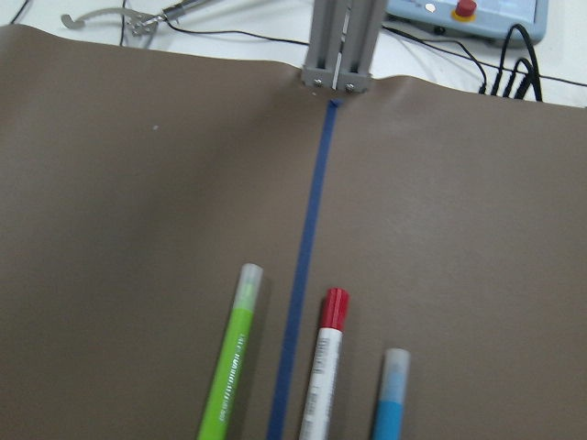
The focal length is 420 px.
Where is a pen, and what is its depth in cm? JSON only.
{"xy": [321, 389], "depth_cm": 27.7}
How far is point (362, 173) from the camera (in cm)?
38.3
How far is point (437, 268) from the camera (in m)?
0.337
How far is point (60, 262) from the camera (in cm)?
32.6
